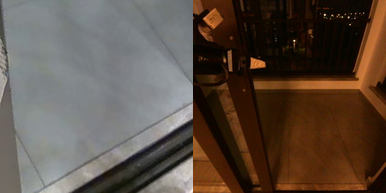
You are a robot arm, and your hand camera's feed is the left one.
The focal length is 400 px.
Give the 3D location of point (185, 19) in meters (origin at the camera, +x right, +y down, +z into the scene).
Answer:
(0.328, -0.290, 1.432)

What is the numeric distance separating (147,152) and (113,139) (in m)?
0.111

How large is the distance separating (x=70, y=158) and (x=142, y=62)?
408 millimetres

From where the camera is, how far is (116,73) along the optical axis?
131.1 cm

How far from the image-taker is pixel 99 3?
4.589 ft

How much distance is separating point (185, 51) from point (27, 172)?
26.50 inches

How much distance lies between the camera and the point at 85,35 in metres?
1.343

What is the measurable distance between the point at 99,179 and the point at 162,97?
0.343m

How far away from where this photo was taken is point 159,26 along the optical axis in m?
1.402

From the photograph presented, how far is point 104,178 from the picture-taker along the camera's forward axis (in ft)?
3.872

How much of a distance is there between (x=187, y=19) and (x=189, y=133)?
0.446 meters

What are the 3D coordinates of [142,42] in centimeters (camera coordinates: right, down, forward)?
(16.2, -19.4, 136.9)

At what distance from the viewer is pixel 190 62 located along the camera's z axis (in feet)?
4.500

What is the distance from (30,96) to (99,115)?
8.71 inches

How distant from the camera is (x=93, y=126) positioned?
1239 millimetres

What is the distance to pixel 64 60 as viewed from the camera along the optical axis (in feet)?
4.261

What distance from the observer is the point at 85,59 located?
51.60 inches

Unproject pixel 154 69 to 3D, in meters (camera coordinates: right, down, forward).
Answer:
(0.199, -0.096, 1.340)
